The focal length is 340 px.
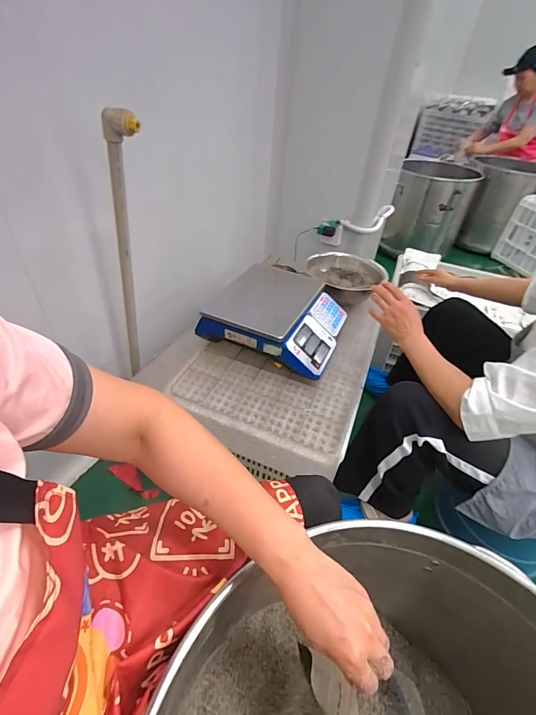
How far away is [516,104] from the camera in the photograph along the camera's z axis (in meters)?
1.976

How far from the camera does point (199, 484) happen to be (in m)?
0.336

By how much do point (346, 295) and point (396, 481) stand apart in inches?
20.22

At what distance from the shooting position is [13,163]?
673mm

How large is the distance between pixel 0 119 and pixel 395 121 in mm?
974

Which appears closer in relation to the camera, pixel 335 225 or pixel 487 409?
pixel 487 409

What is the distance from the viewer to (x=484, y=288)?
0.975m

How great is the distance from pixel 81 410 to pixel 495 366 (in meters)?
0.608

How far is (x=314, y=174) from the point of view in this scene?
1.133 m

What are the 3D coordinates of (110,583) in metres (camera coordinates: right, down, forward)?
(-0.172, 0.246, 0.374)

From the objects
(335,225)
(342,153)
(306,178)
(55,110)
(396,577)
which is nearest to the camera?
(396,577)

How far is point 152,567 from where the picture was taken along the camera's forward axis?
378 millimetres

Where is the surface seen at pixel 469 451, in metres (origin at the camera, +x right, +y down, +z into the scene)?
(0.361, 0.169, 0.616)

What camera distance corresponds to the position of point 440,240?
1.929m

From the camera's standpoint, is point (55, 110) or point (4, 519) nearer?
point (4, 519)

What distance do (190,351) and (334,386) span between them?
36.6 centimetres

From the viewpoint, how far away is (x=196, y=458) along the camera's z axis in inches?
13.64

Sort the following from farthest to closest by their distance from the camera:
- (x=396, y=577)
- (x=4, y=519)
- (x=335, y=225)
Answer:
(x=335, y=225) > (x=396, y=577) > (x=4, y=519)

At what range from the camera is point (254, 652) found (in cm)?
51.6

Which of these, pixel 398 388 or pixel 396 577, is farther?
pixel 398 388

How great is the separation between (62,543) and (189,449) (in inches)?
5.39

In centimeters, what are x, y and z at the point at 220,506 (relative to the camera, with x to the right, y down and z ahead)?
(-4.5, 14.3, 33.0)

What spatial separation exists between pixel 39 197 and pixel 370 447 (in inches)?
37.67
